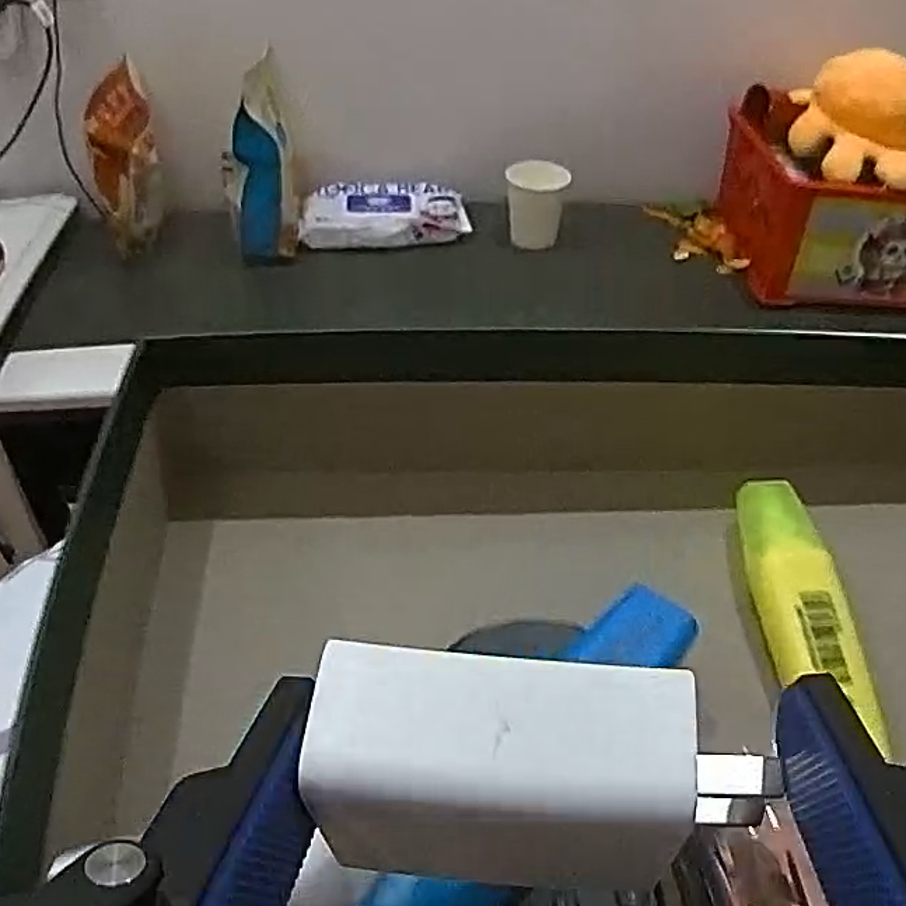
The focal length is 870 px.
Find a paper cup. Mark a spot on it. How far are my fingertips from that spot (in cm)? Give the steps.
Where the fingertips would meet: pixel (546, 693), depth: about 13.1 cm
Paper cup: pixel (538, 200), depth: about 94.0 cm
Forward = object depth - fingertip depth = 94.0 - 13.1 = 80.9 cm
Right of the fingertips: about -1.0 cm
Down from the fingertips: about -33.5 cm
Total distance = sqrt(forward^2 + right^2 + down^2) = sqrt(80.9^2 + (-1.0)^2 + (-33.5)^2) = 87.6 cm
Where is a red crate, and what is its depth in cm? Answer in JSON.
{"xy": [871, 238], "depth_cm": 90.1}
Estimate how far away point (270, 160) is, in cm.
83.7
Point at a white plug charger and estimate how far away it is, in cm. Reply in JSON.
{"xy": [500, 758], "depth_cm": 9.5}
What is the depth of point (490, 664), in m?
0.105
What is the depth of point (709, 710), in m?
0.223
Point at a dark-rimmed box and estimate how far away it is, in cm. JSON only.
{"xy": [569, 359], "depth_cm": 25.0}
